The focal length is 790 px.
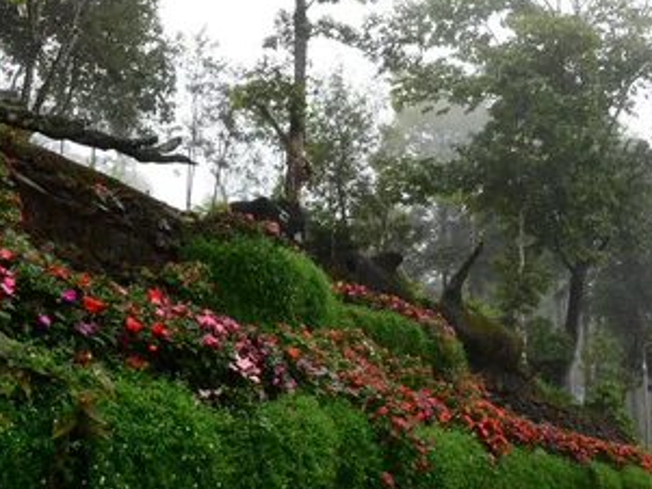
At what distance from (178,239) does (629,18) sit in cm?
2250

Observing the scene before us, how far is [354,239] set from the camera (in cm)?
2126

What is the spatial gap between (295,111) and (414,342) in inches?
281

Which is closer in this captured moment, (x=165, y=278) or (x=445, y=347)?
(x=165, y=278)

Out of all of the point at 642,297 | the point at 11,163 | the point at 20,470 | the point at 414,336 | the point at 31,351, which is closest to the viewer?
the point at 20,470

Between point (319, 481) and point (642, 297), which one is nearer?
point (319, 481)

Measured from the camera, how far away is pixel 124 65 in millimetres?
21304

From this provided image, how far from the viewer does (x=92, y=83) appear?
860 inches

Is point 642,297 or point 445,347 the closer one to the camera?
point 445,347

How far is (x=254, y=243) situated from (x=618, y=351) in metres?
25.8

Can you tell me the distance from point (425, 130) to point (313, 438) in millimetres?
56932

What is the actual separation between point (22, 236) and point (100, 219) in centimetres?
222

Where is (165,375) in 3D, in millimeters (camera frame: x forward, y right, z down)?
(4476, -929, 759)

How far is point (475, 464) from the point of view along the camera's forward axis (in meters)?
7.40

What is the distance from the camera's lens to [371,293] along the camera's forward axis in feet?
47.1

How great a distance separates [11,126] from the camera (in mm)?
8216

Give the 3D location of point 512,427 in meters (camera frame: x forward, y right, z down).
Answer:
(10.37, 2.40, 2.38)

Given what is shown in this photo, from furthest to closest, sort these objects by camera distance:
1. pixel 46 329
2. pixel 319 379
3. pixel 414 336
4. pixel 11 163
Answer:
1. pixel 414 336
2. pixel 11 163
3. pixel 319 379
4. pixel 46 329

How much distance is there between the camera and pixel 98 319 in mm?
4685

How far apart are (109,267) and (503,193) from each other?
18.5 m

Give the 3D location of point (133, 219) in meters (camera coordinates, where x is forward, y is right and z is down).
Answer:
(8.64, -2.14, -0.28)

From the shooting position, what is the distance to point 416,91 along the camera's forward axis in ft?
82.3

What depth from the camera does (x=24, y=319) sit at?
417 centimetres
